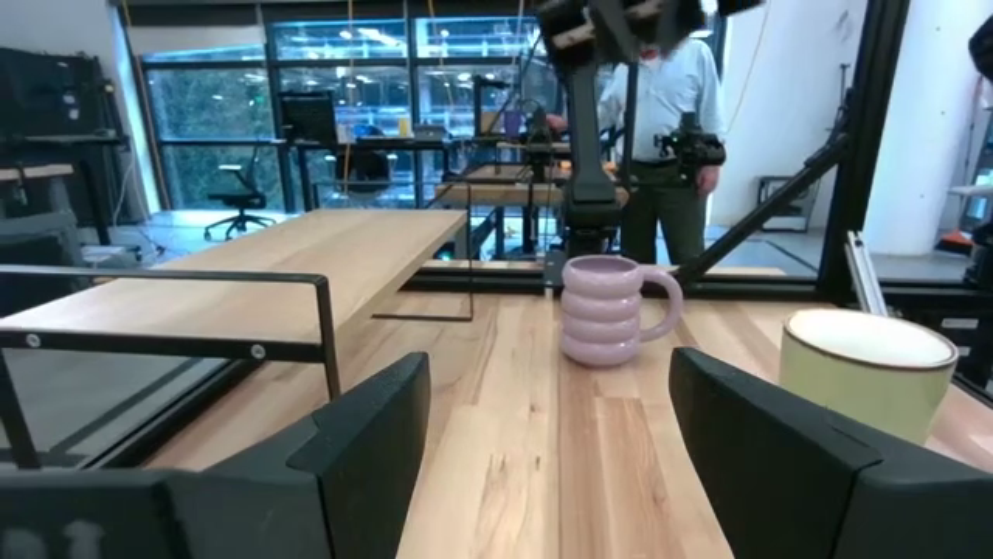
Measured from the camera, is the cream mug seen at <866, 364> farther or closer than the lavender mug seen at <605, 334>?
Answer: Closer.
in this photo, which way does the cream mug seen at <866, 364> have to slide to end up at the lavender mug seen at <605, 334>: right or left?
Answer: Left.
